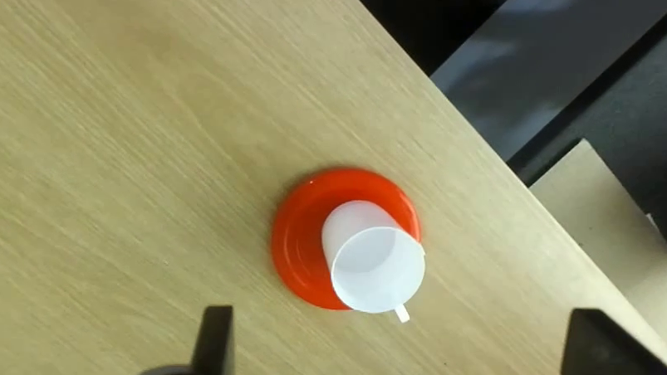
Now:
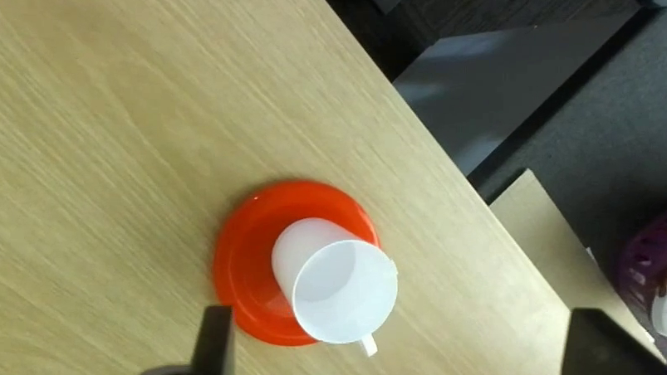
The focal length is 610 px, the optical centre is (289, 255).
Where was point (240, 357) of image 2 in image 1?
[296, 318]
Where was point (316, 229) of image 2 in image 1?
[359, 211]
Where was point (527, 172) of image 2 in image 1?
[583, 142]
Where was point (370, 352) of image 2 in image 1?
[403, 319]
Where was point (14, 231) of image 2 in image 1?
[109, 216]
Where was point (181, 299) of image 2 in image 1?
[244, 269]
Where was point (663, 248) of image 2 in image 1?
out of view
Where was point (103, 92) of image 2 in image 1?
[175, 100]
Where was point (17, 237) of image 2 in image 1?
[111, 221]
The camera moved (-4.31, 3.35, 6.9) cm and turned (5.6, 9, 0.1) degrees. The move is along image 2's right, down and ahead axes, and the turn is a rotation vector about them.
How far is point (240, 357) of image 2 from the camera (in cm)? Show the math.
In image 1: (296, 318)
Lens distortion: small
Corrected for the turn = (296, 318) rotated by (-5.6, -9, -0.1) degrees = (199, 380)
Shift in x = 199 - 240 = -41 px
Pixels from centre = 199 - 289 = -90 px
Depth = (focal length * move right - pixels from centre * move ahead) / shift = (610 * (-4.31) - (-90) * 6.9) / (-41) = (-2629.1 - (-621)) / (-41) = -2008.1 / (-41) = 49.0 cm
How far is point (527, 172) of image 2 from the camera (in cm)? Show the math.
In image 1: (583, 142)
Lens distortion: small
Corrected for the turn = (583, 142) rotated by (-5.6, -9, -0.1) degrees = (469, 207)
Shift in x = 469 - 527 = -58 px
Pixels from centre = 469 - 289 = 180 px
Depth = (focal length * move right - pixels from centre * move ahead) / shift = (610 * (-4.31) - 180 * 6.9) / (-58) = (-2629.1 - 1242) / (-58) = -3871.1 / (-58) = 66.7 cm
